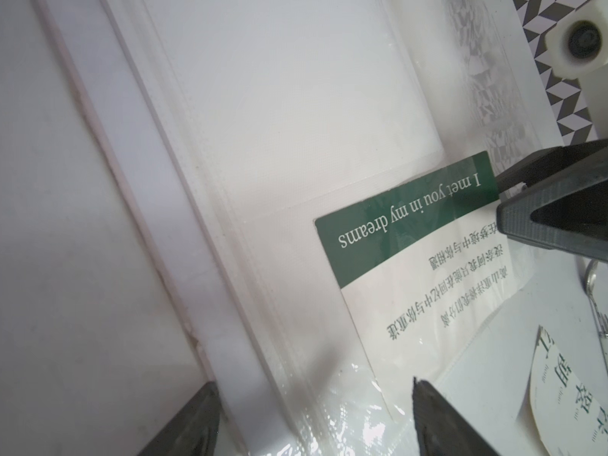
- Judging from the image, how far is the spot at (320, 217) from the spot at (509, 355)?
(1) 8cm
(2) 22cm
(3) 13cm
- 2
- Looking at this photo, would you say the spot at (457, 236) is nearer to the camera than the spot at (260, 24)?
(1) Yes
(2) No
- 2
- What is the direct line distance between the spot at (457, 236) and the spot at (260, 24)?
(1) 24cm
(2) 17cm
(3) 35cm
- 2
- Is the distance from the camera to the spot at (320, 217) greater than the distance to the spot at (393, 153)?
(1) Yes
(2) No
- 2
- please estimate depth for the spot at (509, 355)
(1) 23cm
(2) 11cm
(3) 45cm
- 1
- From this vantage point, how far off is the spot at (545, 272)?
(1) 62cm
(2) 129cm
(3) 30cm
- 3
